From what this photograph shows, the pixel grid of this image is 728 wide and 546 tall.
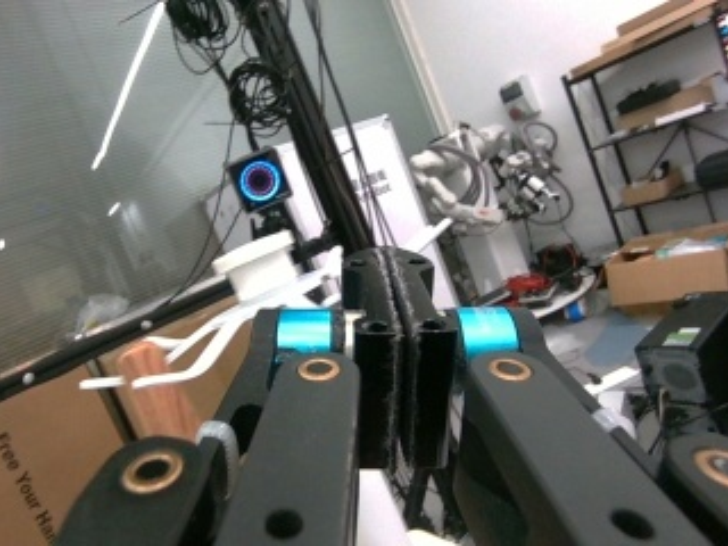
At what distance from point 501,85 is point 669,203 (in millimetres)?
1261

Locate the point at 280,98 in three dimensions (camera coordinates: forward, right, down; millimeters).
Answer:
(1276, -218, -455)

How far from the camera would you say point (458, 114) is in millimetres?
3612

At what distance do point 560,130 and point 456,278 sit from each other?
1114 mm

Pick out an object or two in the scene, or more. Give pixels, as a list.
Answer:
- white hooks (224, 326)

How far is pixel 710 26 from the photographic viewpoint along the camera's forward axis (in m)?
2.462

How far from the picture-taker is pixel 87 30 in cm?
259.6

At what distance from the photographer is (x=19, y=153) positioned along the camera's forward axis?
7.689 feet

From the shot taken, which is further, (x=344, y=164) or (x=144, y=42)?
(x=144, y=42)

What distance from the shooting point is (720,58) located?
2.485 meters

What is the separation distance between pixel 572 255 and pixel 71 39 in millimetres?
3119

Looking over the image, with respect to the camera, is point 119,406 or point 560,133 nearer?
point 119,406

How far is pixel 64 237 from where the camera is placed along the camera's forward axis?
95.43 inches

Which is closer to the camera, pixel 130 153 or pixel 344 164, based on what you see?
pixel 344 164

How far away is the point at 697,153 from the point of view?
8.906 feet

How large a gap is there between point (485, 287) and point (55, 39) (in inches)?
109.86

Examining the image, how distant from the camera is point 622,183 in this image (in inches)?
117.39

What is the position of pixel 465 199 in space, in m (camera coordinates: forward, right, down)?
(2.877, 0.575, -0.425)
